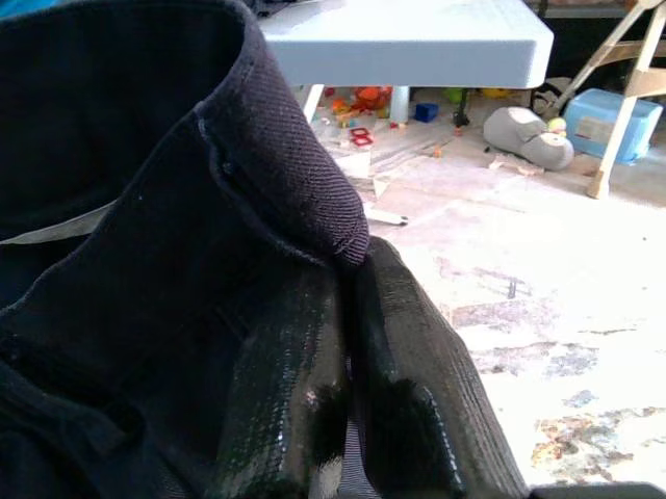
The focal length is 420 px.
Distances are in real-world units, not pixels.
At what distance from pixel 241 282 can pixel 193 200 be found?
2.2 centimetres

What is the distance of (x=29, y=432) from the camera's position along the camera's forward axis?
0.432ft

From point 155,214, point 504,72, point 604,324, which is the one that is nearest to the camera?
point 155,214

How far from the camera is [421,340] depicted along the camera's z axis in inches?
2.41

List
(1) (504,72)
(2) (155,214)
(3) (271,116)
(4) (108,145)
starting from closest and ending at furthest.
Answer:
(3) (271,116) < (2) (155,214) < (4) (108,145) < (1) (504,72)

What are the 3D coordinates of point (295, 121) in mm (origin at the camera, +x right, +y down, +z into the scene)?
(-6, -20, 68)

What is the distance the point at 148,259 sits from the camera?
0.099 m

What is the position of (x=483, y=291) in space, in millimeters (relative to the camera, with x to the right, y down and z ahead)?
(408, 132, 1142)

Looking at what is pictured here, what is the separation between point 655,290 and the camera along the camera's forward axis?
1126 millimetres

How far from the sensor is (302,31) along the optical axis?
1.312ft

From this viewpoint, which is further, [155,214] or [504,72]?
[504,72]

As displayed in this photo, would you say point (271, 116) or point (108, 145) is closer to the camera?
point (271, 116)

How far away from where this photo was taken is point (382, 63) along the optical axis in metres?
0.411

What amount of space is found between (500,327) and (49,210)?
1.068m

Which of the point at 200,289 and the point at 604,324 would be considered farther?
the point at 604,324

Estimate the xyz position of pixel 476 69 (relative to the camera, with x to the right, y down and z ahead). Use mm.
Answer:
(139, -170, 408)

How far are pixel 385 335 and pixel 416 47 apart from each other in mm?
385

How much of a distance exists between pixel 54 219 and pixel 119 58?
6.4cm

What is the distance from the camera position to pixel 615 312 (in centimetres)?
107.6

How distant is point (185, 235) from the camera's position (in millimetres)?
89

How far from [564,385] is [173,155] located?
106.3 centimetres

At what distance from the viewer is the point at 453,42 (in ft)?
1.239
